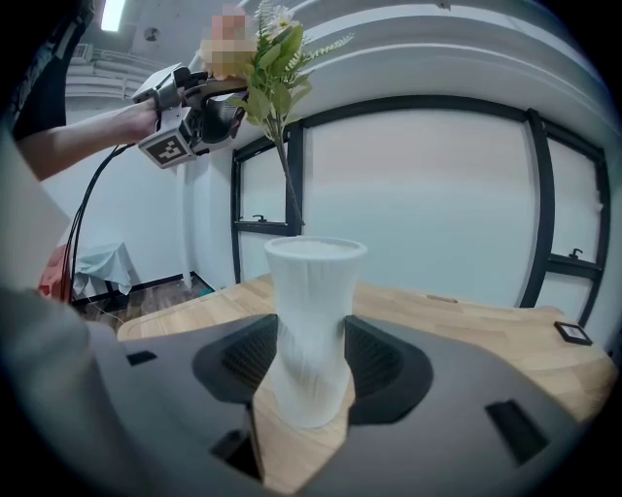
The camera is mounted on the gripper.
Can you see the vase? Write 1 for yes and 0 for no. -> 1
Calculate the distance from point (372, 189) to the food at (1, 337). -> I can't find the food in this picture.
